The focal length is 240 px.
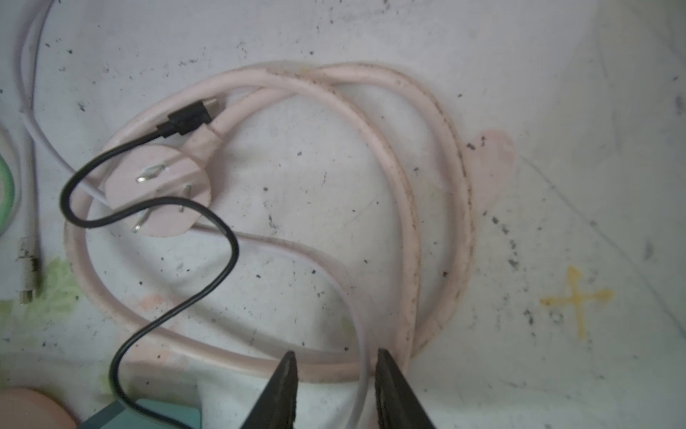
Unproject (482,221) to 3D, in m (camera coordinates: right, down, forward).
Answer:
(0.063, -0.002, 0.103)

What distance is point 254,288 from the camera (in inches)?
4.61

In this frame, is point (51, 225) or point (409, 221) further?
point (51, 225)

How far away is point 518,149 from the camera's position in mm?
101

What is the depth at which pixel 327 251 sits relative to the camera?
11.2 cm

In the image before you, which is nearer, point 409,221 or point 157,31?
point 409,221

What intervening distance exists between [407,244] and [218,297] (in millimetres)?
94

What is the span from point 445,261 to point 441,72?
0.078 metres

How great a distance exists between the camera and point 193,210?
104mm

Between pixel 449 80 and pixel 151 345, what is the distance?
0.188 metres

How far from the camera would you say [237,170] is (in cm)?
11.9

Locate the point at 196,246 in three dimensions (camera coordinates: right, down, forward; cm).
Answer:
(-7.1, 0.9, 12.1)

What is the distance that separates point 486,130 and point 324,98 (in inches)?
2.81

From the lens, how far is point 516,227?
0.101m

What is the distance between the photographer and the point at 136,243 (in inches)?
4.97

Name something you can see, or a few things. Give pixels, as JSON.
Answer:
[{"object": "pink cord", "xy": [460, 207]}]

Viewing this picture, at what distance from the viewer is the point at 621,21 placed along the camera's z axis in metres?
0.097

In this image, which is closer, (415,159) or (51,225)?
(415,159)
